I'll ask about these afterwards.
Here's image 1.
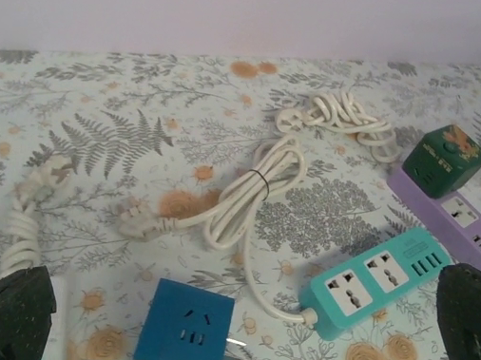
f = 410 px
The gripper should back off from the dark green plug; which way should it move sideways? Left.
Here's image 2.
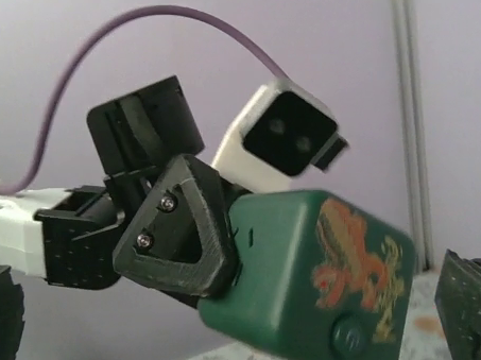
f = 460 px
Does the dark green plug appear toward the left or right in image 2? Right.
